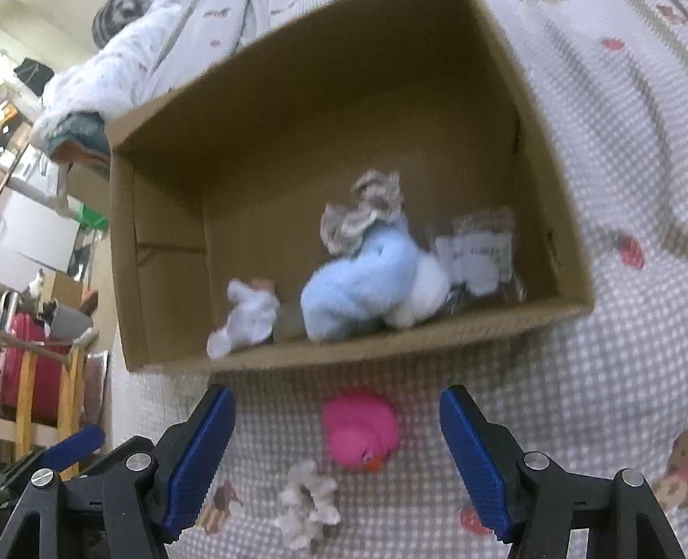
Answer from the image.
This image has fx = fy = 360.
I'd like the distance from the camera to the surface at (297, 213). Tell me briefly. Roughly 27.9 cm from the viewpoint.
I'd like the distance from the camera to the surface at (542, 55). Tell me briefly. Roughly 23.9 cm from the viewpoint.
I'd like the distance from the camera to the surface at (371, 517). Tell me briefly. Roughly 18.2 cm from the viewpoint.
I'd like the distance from the camera to the surface at (344, 351). Tell me briefly. Roughly 16.2 cm from the viewpoint.
I'd like the distance from the camera to the surface at (164, 140). Tell me briefly. Roughly 25.2 cm from the viewpoint.
I'd like the distance from the camera to the surface at (544, 161). Tell me briefly. Roughly 13.0 cm from the viewpoint.
